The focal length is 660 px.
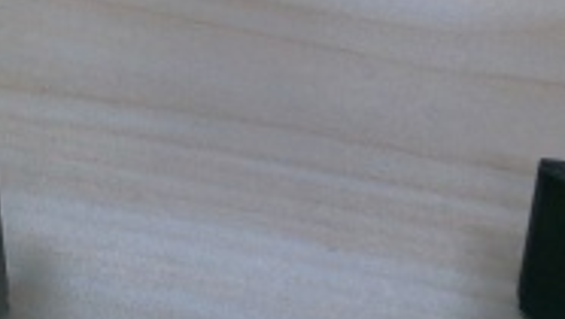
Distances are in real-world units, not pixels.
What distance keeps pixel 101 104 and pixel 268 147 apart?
0.109 ft

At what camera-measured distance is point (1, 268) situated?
0.092 meters

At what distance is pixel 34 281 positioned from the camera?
107mm

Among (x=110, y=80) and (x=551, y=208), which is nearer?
(x=551, y=208)

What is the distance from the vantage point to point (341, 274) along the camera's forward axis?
0.375 feet

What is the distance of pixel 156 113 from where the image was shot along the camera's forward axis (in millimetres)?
125

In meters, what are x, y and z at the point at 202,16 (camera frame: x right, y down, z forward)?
(-0.017, -0.030, 0.137)

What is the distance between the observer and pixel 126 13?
0.443ft

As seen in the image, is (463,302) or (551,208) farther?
(463,302)

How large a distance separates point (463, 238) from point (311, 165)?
1.16 inches

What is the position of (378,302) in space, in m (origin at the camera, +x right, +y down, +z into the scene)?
(0.016, 0.024, 0.113)

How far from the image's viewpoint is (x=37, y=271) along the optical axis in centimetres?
10.8

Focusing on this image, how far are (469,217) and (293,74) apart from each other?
0.140 feet

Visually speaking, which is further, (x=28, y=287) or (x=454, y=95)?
(x=454, y=95)

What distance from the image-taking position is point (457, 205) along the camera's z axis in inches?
4.85

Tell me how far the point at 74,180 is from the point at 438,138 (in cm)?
6.9

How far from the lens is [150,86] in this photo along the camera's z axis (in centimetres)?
12.7

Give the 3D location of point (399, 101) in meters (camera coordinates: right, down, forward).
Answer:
(0.022, -0.011, 0.132)

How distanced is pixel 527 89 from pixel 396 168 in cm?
3.4

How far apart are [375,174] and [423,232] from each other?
1.3 cm

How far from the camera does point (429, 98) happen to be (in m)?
0.133
